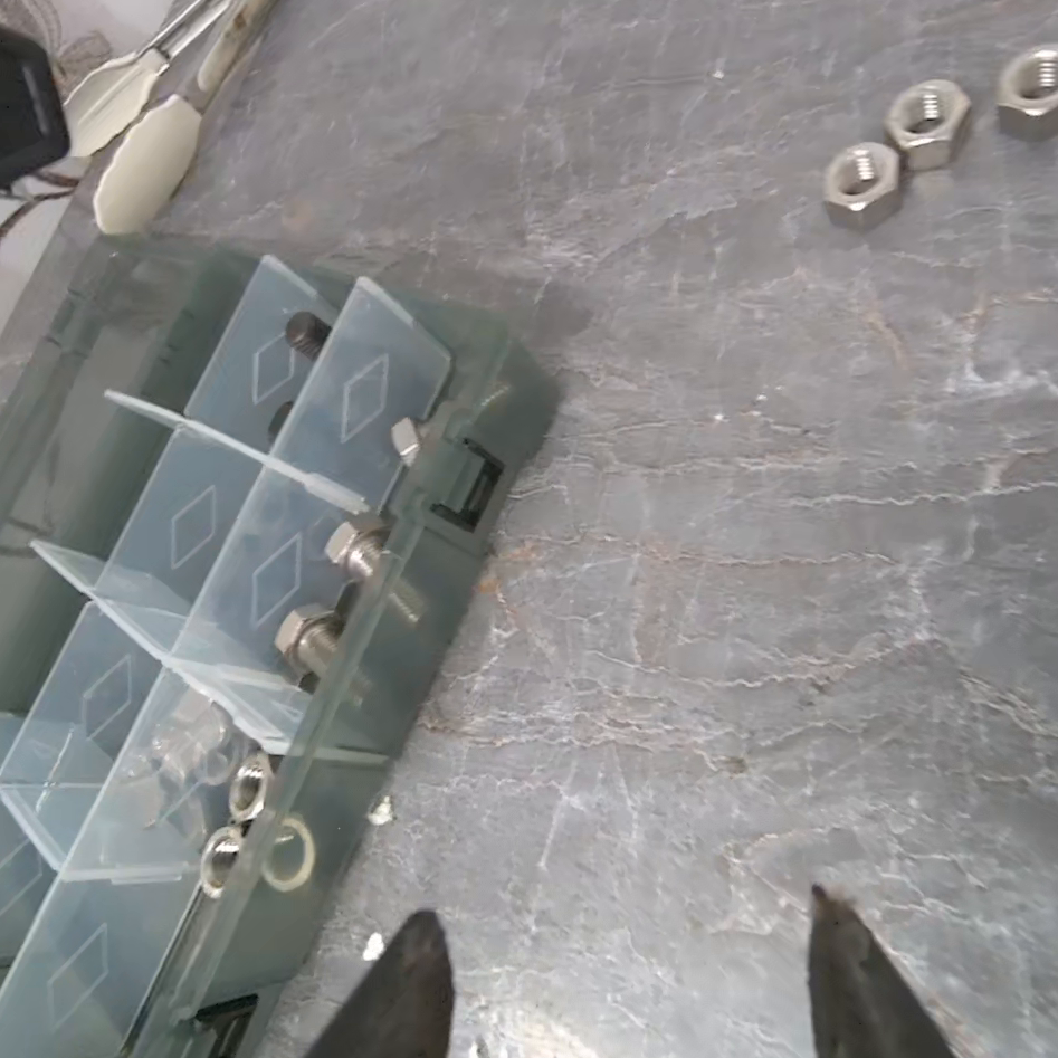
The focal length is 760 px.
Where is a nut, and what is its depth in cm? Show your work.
Location: (1047, 77)
Edges: (1042, 46), (1042, 139)
Apparent size = 139 − 46 = 93 px
Actual size ≈ 2.7 cm
Distance from the camera = focal length × actual size / apparent size = 760 × 2.7 / 93 = 22.1 cm
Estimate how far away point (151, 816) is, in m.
0.269
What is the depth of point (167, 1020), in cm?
22.7
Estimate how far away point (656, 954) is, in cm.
21.8
